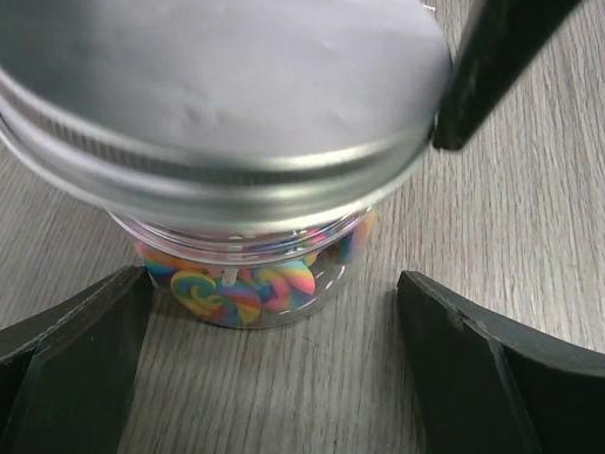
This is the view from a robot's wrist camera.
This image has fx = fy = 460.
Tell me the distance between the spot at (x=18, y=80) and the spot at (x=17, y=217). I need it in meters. 0.124 m.
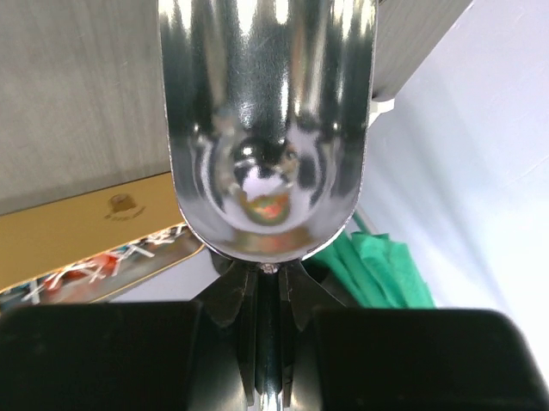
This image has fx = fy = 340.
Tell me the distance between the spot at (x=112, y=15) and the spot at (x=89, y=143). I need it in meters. 0.089 m.
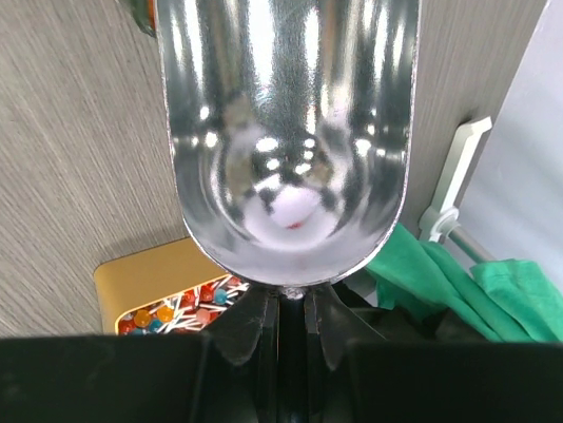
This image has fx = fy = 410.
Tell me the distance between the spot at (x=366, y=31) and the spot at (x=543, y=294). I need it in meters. 0.354 m.
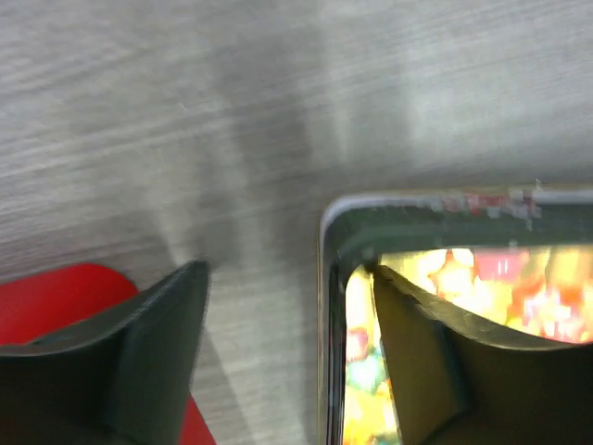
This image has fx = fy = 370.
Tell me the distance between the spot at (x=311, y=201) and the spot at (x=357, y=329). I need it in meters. 0.063 m.
